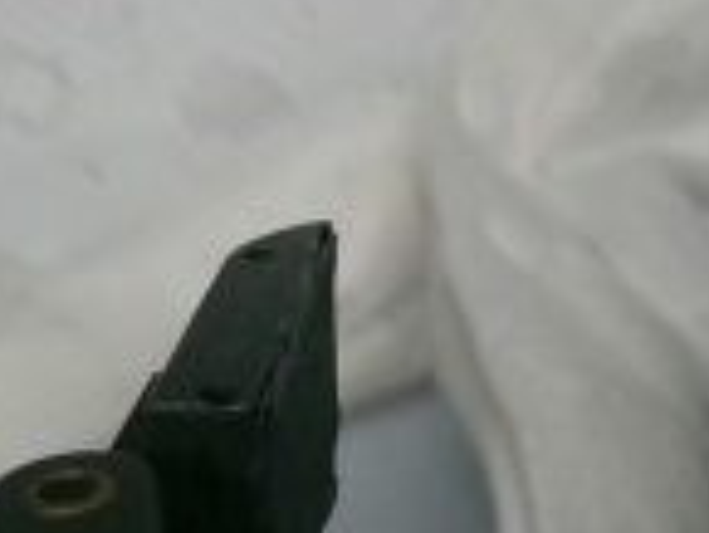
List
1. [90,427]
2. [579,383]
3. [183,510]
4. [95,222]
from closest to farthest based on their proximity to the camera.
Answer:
[183,510] < [579,383] < [90,427] < [95,222]

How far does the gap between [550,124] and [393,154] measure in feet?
0.077

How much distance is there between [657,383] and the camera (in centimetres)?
11.7

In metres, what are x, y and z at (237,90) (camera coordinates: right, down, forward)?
(-0.018, -0.028, 0.168)

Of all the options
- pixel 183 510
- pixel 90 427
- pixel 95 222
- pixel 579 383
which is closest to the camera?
pixel 183 510

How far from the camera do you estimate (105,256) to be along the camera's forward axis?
6.08 inches

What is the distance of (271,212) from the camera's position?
15.4 cm

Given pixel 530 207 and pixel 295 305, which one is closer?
pixel 295 305

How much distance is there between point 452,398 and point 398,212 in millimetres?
31

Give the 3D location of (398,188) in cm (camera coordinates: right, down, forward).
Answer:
(0.6, -1.1, 14.6)

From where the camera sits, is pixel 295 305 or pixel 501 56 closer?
pixel 295 305

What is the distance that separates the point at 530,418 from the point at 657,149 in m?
0.061

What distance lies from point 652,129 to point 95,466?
10.9 centimetres

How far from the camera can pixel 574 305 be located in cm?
12.4

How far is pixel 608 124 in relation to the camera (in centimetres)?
15.5

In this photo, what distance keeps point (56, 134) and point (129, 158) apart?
1.2 centimetres

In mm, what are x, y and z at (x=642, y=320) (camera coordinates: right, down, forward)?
(35, 6, 125)

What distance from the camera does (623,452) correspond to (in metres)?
0.106

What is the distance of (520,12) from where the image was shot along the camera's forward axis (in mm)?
163

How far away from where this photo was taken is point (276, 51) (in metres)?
0.171

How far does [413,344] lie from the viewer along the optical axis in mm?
131

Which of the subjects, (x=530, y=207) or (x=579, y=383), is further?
(x=530, y=207)

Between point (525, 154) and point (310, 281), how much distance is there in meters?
0.066
